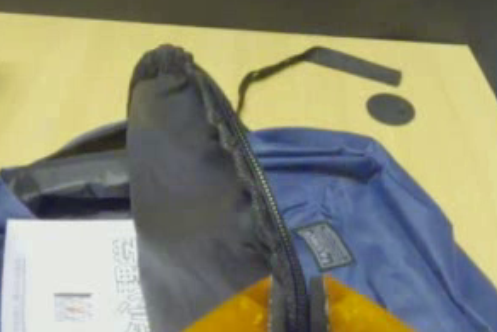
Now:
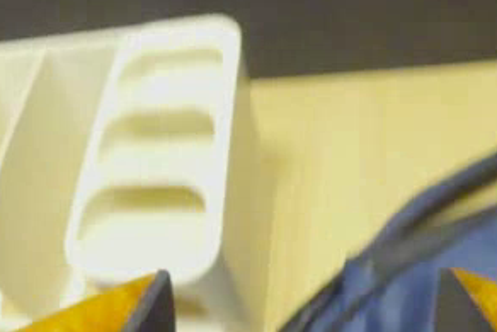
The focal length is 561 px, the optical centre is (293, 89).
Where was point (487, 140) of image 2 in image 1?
hidden
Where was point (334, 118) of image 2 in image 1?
[44, 51]
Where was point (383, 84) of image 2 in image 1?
[101, 28]
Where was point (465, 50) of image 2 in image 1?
[187, 8]
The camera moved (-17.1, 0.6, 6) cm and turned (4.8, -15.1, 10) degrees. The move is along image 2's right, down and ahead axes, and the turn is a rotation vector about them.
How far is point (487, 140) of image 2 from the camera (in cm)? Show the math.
In image 1: hidden, so can't triangulate
Estimated depth: about 54.3 cm
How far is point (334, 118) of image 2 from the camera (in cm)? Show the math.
In image 1: (44, 51)
Lens distortion: too large to triangulate
Estimated depth: about 61.8 cm
